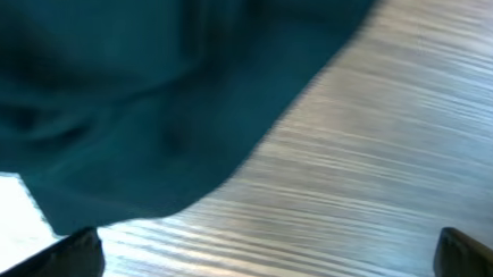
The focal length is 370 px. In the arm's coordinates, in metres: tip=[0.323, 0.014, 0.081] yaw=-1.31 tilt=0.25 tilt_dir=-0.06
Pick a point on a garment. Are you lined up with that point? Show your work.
Garment: pixel (126, 31)
Where the gripper would land: (255, 142)
Error right in the image ≈ -0.045 m
Error up in the image ≈ 0.055 m
Image right, in the arm's axes = (cos(yaw), sin(yaw)) = (cos(-1.31), sin(-1.31)) = (0.258, -0.966)
Image up, in the arm's axes = (-sin(yaw), cos(yaw)) = (0.966, 0.258)
Move = error right × image right + error up × image up = -0.045 × (0.258, -0.966) + 0.055 × (0.966, 0.258) = (0.042, 0.058) m
New position = tip + move = (0.323, 0.014) + (0.042, 0.058) = (0.365, 0.072) m
Length of the move = √(0.042² + 0.058²) = 0.072 m
Lined up (within 0.02 m)? 0.072 ≥ 0.02, so no
